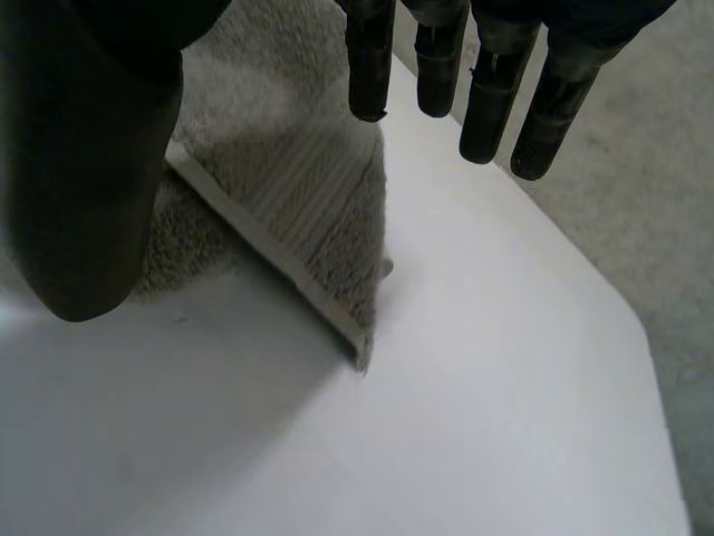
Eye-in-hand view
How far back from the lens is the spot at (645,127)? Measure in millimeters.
roughly 536 millimeters
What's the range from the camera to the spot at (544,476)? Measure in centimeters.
roughly 26 centimeters
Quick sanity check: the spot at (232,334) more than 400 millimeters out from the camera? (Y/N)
N
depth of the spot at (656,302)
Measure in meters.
roughly 0.61 meters
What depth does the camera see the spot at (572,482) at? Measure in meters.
roughly 0.27 meters
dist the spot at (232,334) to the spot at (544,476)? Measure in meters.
roughly 0.21 meters
